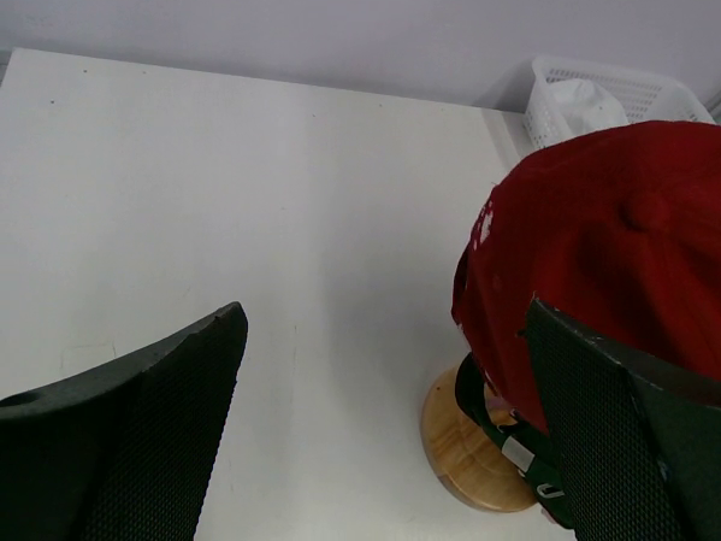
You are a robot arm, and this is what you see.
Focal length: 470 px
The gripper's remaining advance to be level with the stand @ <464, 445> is 2.5 in.
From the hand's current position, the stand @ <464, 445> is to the right.
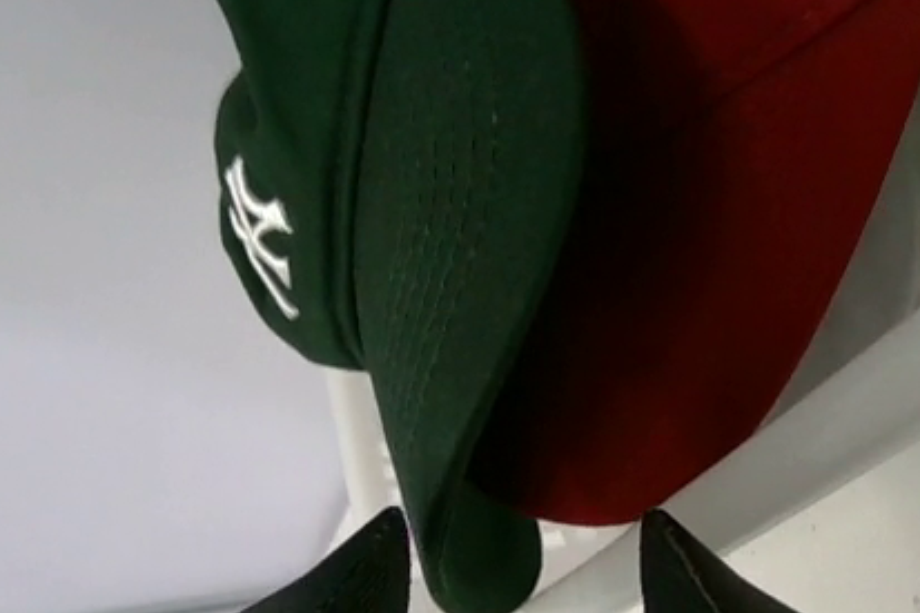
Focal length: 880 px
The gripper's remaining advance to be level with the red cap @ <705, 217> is 2.1 in.
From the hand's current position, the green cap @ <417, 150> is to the left.
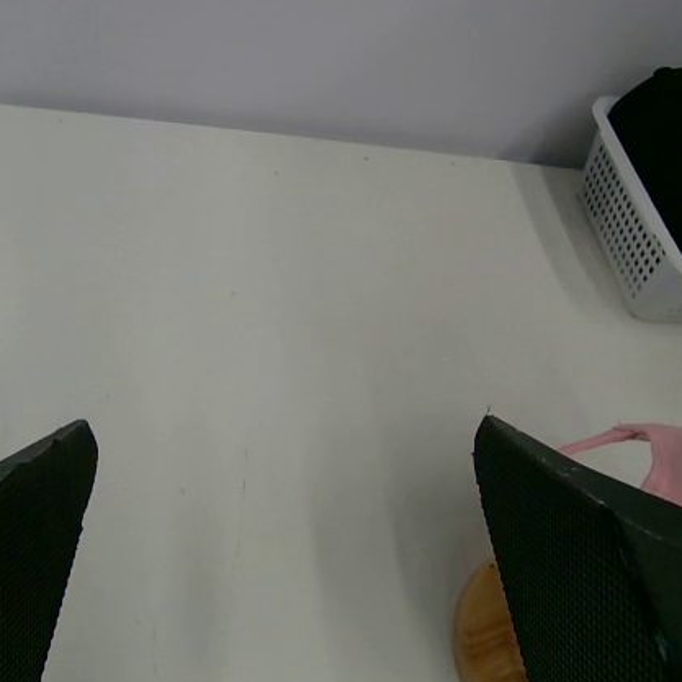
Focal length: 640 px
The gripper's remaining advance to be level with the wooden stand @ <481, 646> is 1.5 in.
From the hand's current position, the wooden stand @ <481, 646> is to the right.
